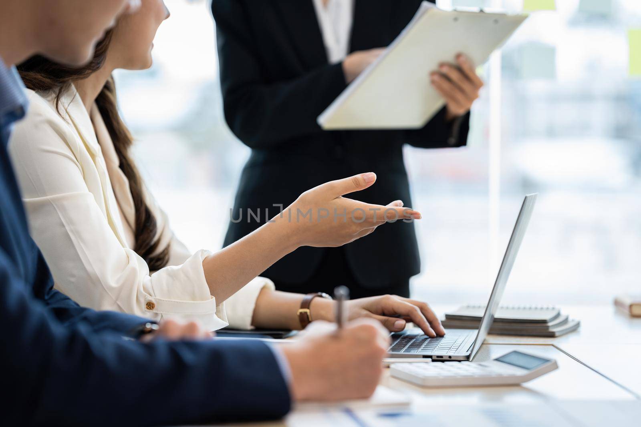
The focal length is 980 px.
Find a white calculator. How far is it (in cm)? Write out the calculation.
Pixel: (476, 371)
Endpoints: (392, 375), (557, 367)
Size in the image = √((557 − 392)² + (375 − 367)²) = 165 px
Real size ≈ 17.5 cm
Depth = focal length × real size ÷ size in the image = 980 × 17.5 ÷ 165 = 103.9 cm
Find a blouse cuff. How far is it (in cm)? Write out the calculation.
Pixel: (185, 295)
Endpoints: (152, 274), (227, 323)
Size in the image = √((227 − 152)² + (323 − 274)²) = 90 px
Real size ≈ 11.4 cm
Depth = focal length × real size ÷ size in the image = 980 × 11.4 ÷ 90 = 124.1 cm
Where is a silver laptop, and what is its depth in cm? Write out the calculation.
Pixel: (466, 336)
Endpoints: (428, 356), (535, 194)
Size in the image = √((535 − 428)² + (356 − 194)²) = 194 px
Real size ≈ 23.9 cm
Depth = focal length × real size ÷ size in the image = 980 × 23.9 ÷ 194 = 120.7 cm
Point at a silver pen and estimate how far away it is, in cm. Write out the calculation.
Pixel: (341, 305)
Endpoints: (340, 328), (341, 286)
Size in the image = √((341 − 340)² + (328 − 286)²) = 42 px
Real size ≈ 3.9 cm
Depth = focal length × real size ÷ size in the image = 980 × 3.9 ÷ 42 = 91.0 cm
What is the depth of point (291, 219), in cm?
123.8
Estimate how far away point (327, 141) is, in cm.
173.1
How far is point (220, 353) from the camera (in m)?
0.885
